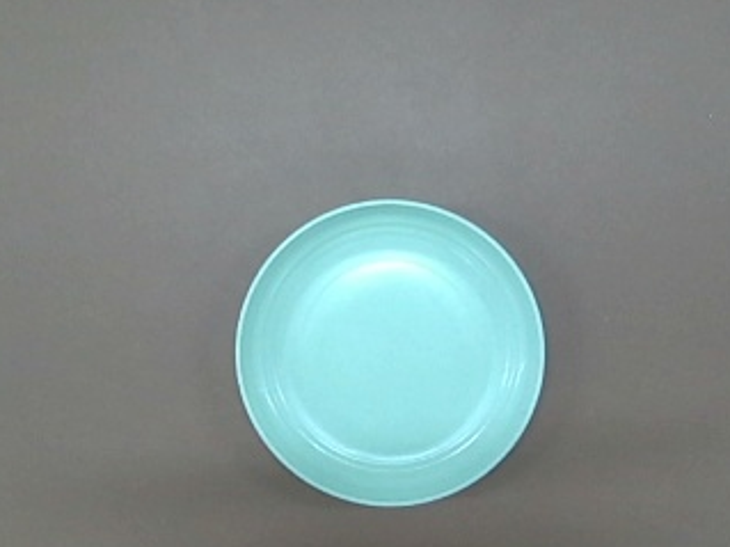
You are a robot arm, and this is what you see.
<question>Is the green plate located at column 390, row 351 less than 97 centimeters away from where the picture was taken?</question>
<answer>yep</answer>
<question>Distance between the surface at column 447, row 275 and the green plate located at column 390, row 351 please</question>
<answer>In the real scene, the surface at column 447, row 275 and the green plate located at column 390, row 351 are separated by 6.2 centimeters, point to point.</answer>
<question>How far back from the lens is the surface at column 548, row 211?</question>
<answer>Seen from the camera, the surface at column 548, row 211 lies at a depth of 58.6 centimeters.</answer>
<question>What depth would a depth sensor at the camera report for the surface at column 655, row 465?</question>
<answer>The distance between the camera and the surface at column 655, row 465 comes out to 58.6 centimeters.</answer>
